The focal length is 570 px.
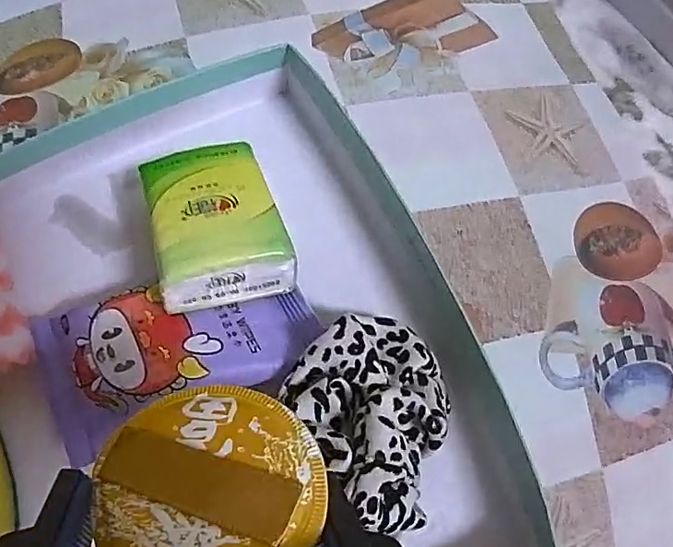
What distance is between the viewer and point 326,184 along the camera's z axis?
0.24 metres

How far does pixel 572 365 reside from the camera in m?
0.23

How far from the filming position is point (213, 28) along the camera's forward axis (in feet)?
0.91

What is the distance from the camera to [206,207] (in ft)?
0.65

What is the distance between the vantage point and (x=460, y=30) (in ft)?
0.96

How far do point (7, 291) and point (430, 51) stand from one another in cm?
23.5

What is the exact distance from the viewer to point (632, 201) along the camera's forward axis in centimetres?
26.2

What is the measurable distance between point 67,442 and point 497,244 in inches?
7.58

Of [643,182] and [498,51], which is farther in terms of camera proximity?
[498,51]

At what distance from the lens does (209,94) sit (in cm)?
24.2

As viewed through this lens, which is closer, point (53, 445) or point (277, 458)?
point (277, 458)

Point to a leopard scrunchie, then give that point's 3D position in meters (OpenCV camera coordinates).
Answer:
(372, 405), at (0.012, 0.040, 0.173)

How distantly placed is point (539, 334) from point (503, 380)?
27 mm

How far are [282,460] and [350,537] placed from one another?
21 millimetres

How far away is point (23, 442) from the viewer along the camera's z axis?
18.9cm

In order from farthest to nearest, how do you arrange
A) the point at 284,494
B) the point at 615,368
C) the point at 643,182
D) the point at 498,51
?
1. the point at 498,51
2. the point at 643,182
3. the point at 615,368
4. the point at 284,494

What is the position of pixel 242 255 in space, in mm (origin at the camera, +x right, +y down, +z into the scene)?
(-31, -6, 188)

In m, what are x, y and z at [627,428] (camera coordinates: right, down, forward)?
(0.131, 0.061, 0.219)
